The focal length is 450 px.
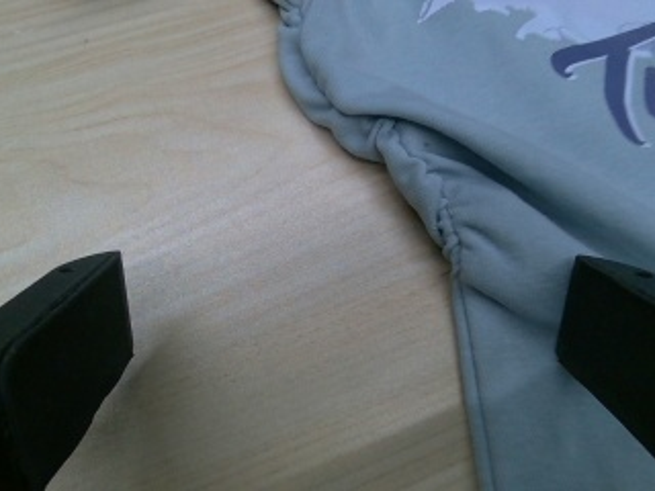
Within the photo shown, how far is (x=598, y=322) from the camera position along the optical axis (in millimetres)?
80

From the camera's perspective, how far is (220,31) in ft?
0.460

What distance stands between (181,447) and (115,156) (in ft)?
0.256

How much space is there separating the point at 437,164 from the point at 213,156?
0.060 meters

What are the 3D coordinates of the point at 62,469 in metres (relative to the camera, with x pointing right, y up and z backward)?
(-0.055, -0.047, -0.088)

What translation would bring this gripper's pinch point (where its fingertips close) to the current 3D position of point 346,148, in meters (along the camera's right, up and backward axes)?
(0.002, 0.033, -0.004)

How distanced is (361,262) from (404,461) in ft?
0.147

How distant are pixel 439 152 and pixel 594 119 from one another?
0.042 meters

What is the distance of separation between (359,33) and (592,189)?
7.1 centimetres

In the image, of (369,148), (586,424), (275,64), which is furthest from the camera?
(275,64)

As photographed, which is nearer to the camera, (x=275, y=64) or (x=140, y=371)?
(x=140, y=371)

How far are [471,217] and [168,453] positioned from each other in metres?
0.082

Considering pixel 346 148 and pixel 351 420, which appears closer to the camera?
pixel 351 420

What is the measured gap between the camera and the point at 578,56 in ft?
0.406

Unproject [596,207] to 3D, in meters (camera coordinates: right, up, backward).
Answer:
(0.059, 0.008, -0.100)

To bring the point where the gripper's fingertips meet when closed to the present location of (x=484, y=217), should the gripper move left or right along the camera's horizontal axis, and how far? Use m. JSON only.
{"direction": "right", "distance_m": 0.030}

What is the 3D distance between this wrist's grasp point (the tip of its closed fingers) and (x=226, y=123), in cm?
5.5

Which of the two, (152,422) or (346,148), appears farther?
(346,148)

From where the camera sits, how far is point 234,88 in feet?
0.430

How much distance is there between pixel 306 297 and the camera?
0.348 ft

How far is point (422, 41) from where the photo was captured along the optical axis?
0.124 metres

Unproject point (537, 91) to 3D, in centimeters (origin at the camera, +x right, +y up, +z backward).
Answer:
(5.3, 3.9, -11.6)

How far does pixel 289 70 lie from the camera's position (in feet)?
0.433

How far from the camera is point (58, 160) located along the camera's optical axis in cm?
11.9

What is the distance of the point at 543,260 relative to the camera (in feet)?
0.306

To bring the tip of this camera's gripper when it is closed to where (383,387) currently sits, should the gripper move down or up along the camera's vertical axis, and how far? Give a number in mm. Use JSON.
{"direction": "down", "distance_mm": 24}

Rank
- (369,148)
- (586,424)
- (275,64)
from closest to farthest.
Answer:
(586,424)
(369,148)
(275,64)
